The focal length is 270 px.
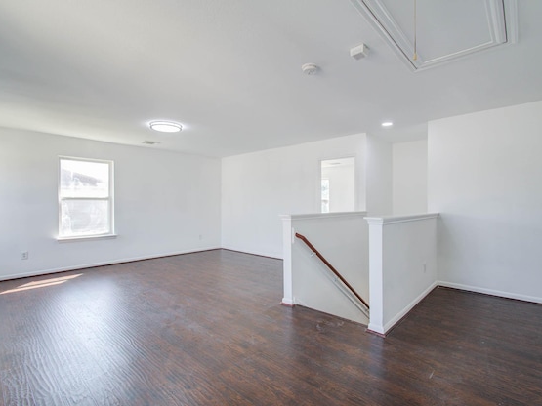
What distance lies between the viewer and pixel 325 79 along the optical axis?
2.72 metres

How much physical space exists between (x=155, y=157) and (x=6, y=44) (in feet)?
13.8

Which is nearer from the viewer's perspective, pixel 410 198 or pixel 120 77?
pixel 120 77

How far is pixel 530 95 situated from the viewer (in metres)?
3.16

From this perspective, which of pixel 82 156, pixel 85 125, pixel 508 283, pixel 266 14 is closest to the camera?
pixel 266 14

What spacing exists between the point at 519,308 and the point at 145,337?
417 cm

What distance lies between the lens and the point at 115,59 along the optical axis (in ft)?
7.59

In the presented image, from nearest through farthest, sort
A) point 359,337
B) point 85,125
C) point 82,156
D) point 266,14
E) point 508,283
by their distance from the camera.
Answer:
point 266,14 → point 359,337 → point 508,283 → point 85,125 → point 82,156

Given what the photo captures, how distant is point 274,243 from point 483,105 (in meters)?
4.39

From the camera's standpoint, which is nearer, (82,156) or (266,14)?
(266,14)

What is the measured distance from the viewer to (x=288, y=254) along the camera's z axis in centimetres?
328

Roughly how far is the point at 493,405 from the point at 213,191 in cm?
666

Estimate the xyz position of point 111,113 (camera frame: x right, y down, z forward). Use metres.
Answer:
(-2.24, -1.26, 3.72)

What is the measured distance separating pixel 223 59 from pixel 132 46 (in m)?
0.72

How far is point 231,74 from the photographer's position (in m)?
2.61

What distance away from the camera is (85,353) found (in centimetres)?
226

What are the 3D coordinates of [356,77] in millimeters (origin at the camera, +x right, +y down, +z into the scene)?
(866, -1268, 2689)

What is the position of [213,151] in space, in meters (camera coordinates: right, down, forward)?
(-1.43, -1.26, 6.55)

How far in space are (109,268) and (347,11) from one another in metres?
5.64

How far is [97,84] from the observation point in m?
2.80

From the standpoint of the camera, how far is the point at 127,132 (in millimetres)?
4707

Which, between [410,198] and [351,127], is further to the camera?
[410,198]

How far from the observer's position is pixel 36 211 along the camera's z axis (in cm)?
469
